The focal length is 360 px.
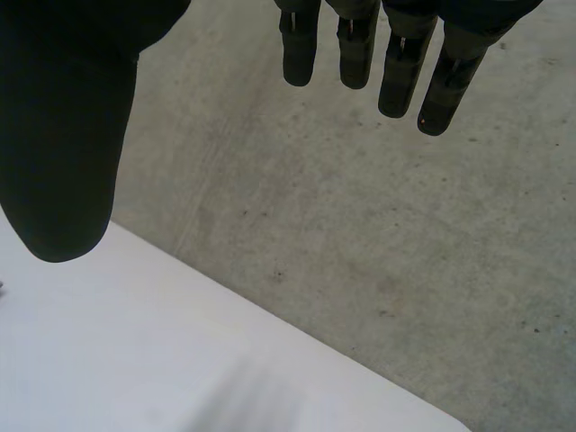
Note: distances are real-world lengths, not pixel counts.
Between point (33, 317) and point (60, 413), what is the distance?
147 millimetres

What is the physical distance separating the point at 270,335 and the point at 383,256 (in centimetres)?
24.3

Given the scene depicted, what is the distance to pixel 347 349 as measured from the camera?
66.4cm

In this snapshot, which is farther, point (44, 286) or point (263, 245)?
point (263, 245)

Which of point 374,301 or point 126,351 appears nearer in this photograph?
point 126,351

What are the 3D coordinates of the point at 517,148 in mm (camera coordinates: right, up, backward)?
(379, 106, -571)

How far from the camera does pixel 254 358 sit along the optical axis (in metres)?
0.529

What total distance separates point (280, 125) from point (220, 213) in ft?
0.674

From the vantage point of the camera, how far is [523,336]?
59.7 centimetres

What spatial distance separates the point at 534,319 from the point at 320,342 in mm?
366

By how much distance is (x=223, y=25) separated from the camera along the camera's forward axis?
65.9cm

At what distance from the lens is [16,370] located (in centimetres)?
34.6

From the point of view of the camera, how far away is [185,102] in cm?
69.0

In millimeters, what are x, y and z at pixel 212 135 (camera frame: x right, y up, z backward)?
(-139, 150, -684)

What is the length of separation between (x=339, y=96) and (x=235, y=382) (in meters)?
0.485

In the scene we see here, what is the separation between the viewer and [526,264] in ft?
1.916

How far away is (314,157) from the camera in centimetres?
64.5

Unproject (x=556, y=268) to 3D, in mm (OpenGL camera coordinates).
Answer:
(445, -91, -575)

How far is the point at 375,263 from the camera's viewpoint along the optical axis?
2.097 feet

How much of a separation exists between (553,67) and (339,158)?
0.358 metres

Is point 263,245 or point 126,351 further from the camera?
point 263,245
